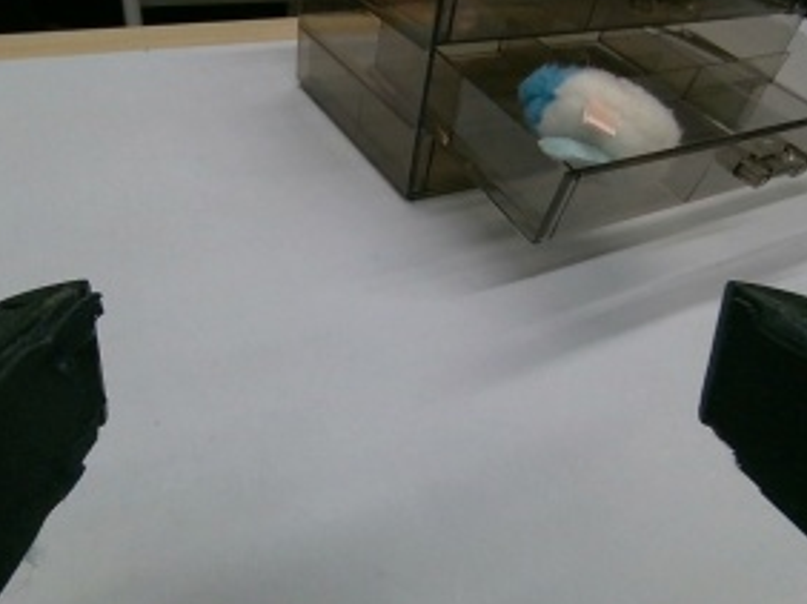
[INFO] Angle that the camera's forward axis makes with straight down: 48 degrees
